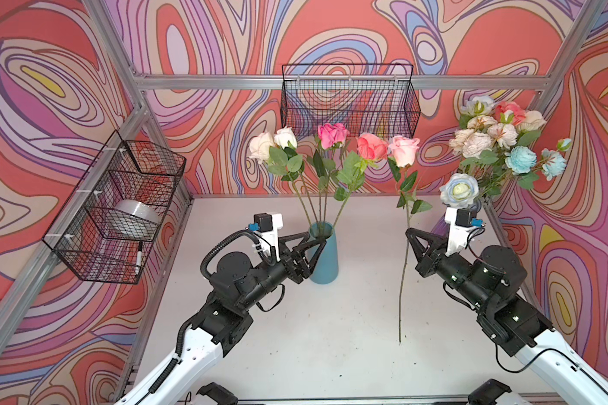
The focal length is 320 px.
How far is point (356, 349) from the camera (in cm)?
86.5
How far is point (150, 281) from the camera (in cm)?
101.9
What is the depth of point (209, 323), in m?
0.540
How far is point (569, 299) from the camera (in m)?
0.868
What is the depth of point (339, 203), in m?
0.780
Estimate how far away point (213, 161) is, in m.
1.156
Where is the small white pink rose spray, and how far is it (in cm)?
(276, 149), 75.2 cm
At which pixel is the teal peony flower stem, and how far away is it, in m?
(521, 160), 0.796 m
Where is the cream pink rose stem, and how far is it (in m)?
(526, 127), 0.833 m
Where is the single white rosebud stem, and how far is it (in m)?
(288, 160), 0.761 m
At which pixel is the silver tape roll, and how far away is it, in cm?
(144, 220), 71.6 cm
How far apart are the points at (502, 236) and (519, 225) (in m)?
0.084
